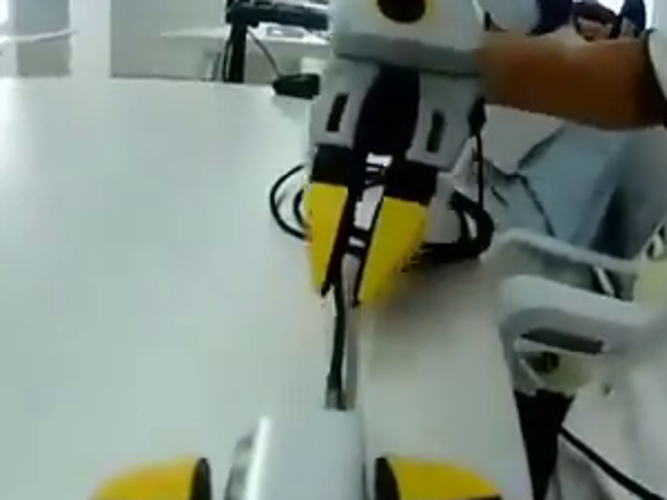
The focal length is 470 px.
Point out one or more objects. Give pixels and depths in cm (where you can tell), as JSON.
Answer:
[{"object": "black Type-C cable", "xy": [337, 346]}, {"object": "white charger adapter", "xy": [291, 494], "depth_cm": 9.5}]

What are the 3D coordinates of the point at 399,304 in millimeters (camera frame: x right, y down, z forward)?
(35, 28, 244)

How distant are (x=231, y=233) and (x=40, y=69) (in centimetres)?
441.7

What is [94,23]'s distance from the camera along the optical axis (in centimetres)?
375.9

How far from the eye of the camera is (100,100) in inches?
23.48

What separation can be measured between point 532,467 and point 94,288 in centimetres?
32.4

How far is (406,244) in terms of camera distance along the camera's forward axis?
0.20 metres

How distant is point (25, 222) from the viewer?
0.27 m

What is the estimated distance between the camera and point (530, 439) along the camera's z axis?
0.32 m

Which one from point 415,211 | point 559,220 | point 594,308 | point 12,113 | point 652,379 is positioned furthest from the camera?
point 559,220

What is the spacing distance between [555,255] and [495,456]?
67.7 cm

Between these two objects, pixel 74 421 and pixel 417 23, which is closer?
pixel 74 421

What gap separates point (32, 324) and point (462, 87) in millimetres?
244

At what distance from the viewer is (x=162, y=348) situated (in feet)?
0.62

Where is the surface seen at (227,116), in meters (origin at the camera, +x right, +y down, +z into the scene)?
(-0.132, -0.169, 0.560)

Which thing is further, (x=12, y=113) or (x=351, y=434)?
(x=12, y=113)

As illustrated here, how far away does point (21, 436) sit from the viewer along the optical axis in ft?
0.44

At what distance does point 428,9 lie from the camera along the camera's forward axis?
0.19m
